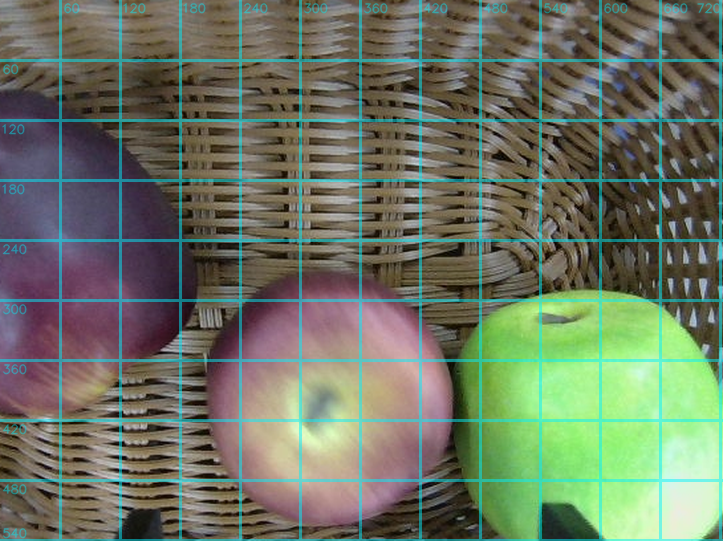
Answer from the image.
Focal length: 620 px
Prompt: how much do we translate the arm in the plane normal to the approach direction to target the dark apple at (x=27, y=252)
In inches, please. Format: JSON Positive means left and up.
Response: {"left_in": 3.0, "up_in": 2.7}

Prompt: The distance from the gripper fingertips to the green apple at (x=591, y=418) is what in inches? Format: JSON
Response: {"answer_in": 2.8}

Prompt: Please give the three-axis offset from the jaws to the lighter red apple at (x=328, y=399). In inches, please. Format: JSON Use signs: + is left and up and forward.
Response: {"left_in": 0.2, "up_in": 1.2, "forward_in": 0.3}

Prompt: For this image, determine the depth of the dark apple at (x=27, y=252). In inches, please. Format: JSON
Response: {"answer_in": 5.7}

